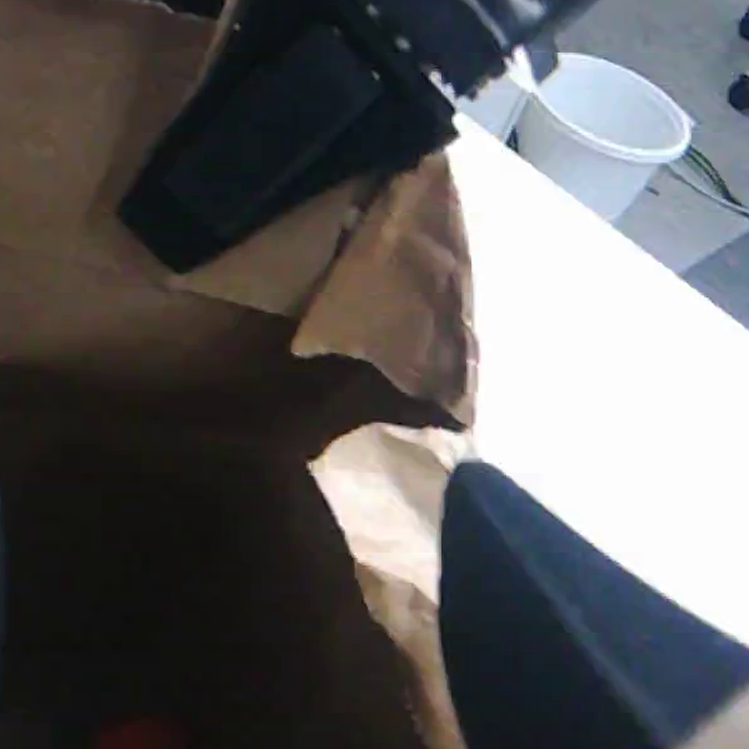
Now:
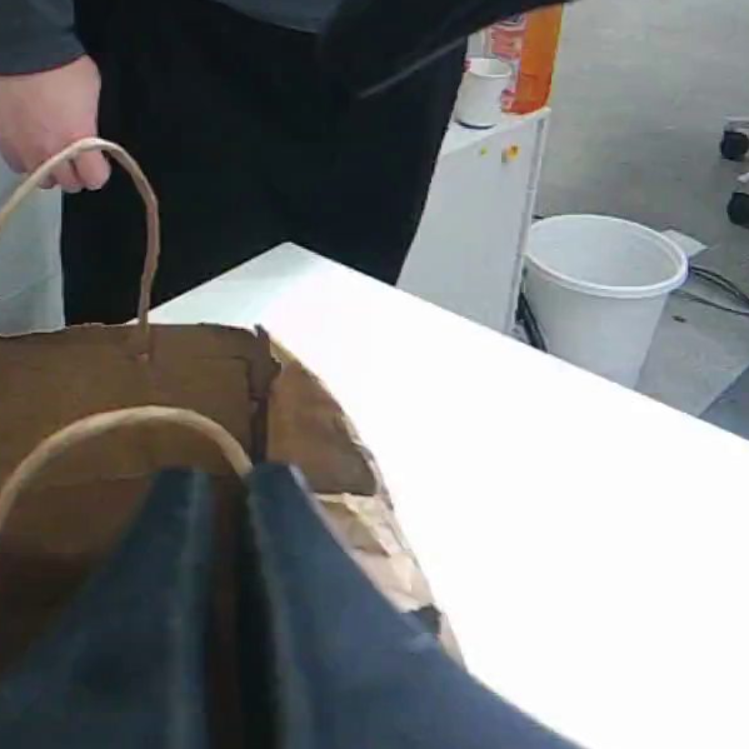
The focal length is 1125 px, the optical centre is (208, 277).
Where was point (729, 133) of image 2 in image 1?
out of view
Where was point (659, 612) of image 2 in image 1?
[652, 514]
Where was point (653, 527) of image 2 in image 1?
[661, 418]
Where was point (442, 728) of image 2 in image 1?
on the gripper
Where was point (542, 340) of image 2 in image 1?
hidden
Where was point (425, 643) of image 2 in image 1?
on the gripper
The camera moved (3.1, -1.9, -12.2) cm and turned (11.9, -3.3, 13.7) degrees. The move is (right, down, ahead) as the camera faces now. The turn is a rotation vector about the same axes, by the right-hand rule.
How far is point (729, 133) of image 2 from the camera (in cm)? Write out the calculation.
In image 1: out of view, so can't triangulate
Estimated depth ≈ 299.1 cm
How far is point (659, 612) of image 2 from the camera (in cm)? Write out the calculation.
In image 1: (652, 514)
Lens distortion: small
Without the rotation = (652, 514) rotated by (-11.9, 3.3, -13.7) degrees = (835, 647)
Shift in x = 835 − 659 = 176 px
Pixels from centre = 835 − 208 = 627 px
Depth = (focal length × move right − pixels from centre × move ahead) / shift = (1125 × 3.1 − 627 × (-12.2)) / 176 = (3487.5 − (-7649.4)) / 176 = 11136.9 / 176 = 63.3 cm
